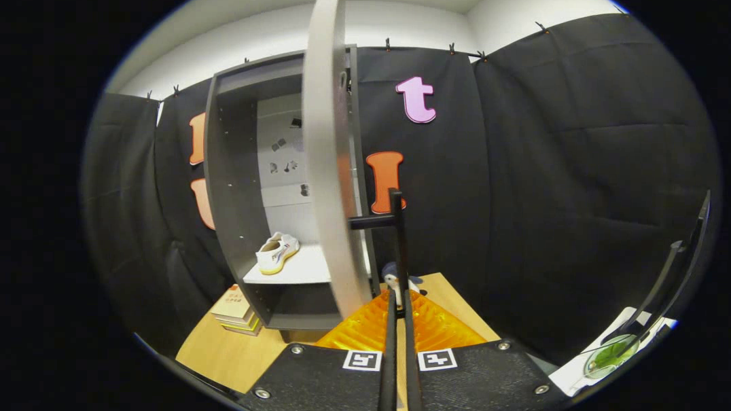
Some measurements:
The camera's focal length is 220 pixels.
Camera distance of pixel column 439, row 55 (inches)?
about 35.2 inches

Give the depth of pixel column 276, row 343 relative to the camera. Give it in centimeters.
about 58.2 centimeters

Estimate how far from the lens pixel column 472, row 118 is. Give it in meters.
about 0.956 meters

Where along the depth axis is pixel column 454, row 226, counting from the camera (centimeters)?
about 105.7 centimeters

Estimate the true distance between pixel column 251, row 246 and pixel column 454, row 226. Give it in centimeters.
about 91.9 centimeters

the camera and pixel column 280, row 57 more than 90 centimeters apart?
no

